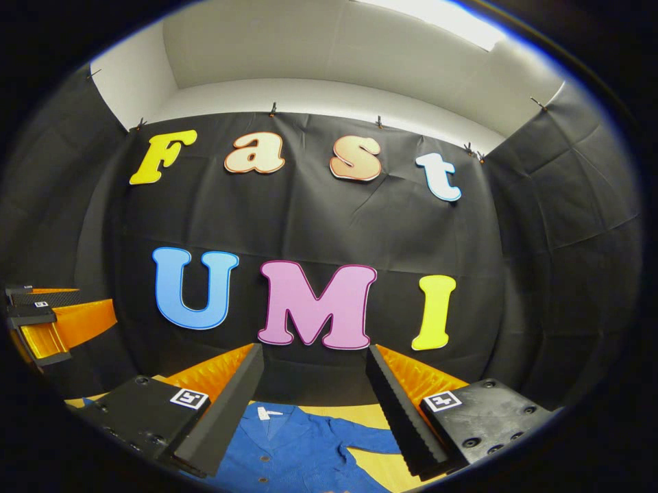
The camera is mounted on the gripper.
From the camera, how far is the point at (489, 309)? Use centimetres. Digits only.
63.7
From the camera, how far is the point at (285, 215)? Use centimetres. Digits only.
65.6
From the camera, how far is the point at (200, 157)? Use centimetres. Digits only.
66.7
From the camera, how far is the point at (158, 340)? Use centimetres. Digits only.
50.2
